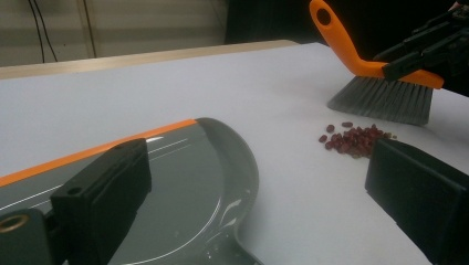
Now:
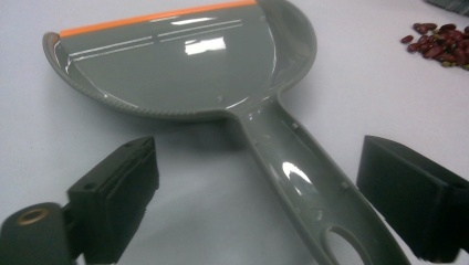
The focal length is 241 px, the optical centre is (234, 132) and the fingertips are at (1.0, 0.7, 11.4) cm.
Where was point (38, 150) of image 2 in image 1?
out of view
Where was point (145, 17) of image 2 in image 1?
[92, 150]
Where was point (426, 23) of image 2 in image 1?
[333, 124]
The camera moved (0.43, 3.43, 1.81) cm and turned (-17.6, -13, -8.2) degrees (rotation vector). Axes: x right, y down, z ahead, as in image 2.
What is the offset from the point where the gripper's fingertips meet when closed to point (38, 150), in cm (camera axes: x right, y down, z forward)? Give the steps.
Same point in image 1: out of view, so can't triangulate
Depth: about 13.6 cm
Right of the camera = (x - centre x) * depth / focal length = (38 - 234) * 13.6 / 241 = -11.1 cm
Down from the camera = (y - centre y) * depth / focal length = (150 - 132) * 13.6 / 241 = 1.0 cm
Offset = (right, down, depth) - fingertips = (-11.1, 1.0, 13.6) - (1.0, 0.7, 11.4) = (-12.1, 0.3, 2.2) cm
Would closing now pinch that exact spot? no
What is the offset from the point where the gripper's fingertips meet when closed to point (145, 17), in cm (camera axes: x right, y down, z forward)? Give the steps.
Same point in image 1: (92, 150)
Lens distortion: small
Corrected for the turn = (92, 150) rotated by (17.6, 13, 8.2) degrees = (159, 61)
Disparity in y = 61 - 17 = 44 px
Pixels from centre = 61 - 132 = -71 px
Depth = (focal length * move down - pixels from centre * move ahead) / disparity = (241 * 3.43 - (-71) * 1.81) / 44 = (826.63 - (-128.51)) / 44 = 955.14 / 44 = 21.7 cm
Right of the camera: about -8.1 cm
Down from the camera: about -10.5 cm
Offset = (right, down, depth) - fingertips = (-8.1, -10.5, 21.7) - (1.0, 0.7, 11.4) = (-9.1, -11.2, 10.3) cm
Would closing now pinch that exact spot? no
